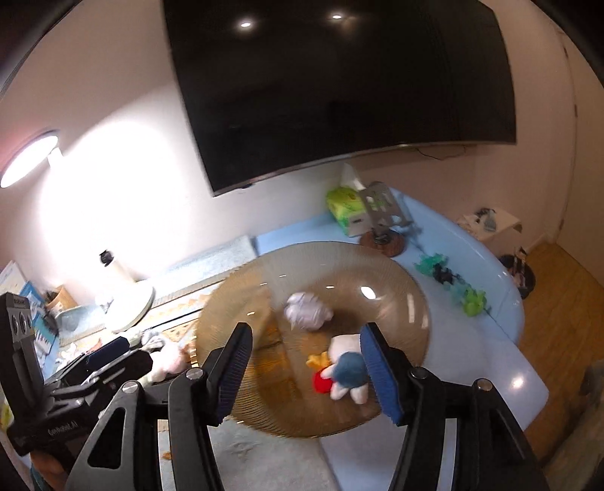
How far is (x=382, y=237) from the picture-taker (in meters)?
0.417

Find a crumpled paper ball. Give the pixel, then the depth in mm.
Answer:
(307, 312), 282 mm

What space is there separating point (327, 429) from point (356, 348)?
94 millimetres

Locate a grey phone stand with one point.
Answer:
[385,206]

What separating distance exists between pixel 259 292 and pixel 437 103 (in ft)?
1.711

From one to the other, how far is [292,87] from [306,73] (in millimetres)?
35

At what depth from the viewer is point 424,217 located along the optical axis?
344mm

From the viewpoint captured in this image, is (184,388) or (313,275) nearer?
(184,388)

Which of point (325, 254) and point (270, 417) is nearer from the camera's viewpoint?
point (270, 417)

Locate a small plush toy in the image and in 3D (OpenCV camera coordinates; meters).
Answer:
[345,372], at (0.041, 0.104, 0.214)

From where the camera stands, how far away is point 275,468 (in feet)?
0.565

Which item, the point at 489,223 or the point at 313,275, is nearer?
the point at 313,275

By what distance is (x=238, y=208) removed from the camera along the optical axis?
483mm

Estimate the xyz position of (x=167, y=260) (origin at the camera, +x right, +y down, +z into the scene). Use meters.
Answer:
(-0.329, -0.019, 0.493)

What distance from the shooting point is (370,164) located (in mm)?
493

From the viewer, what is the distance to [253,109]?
0.293m

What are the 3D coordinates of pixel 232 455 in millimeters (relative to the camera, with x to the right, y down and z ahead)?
(-80, 206, 186)

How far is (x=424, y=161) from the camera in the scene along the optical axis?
519 millimetres

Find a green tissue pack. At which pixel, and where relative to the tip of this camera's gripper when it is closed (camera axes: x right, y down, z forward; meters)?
[345, 206], offset (0.080, -0.158, 0.314)

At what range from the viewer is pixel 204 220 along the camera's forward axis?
0.473 meters

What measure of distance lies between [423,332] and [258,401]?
18.8 cm

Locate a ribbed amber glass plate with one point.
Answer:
(396, 287)
